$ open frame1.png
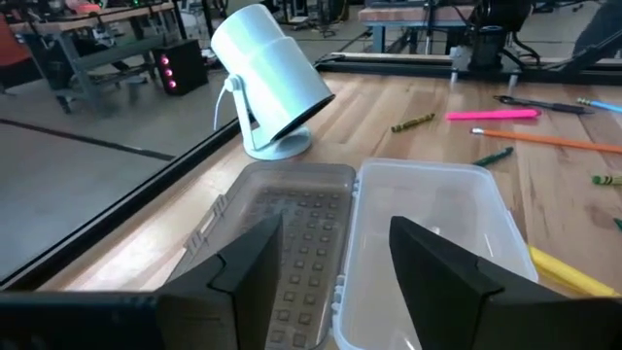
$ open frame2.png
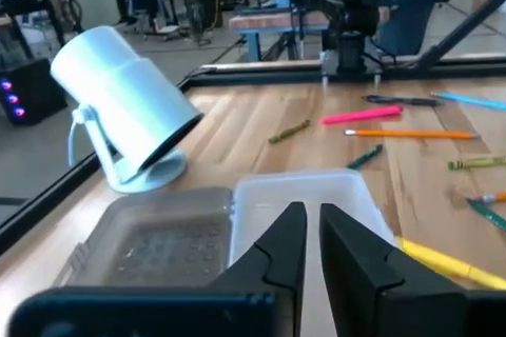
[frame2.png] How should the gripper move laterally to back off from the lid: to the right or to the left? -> right
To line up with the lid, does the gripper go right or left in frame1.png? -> right
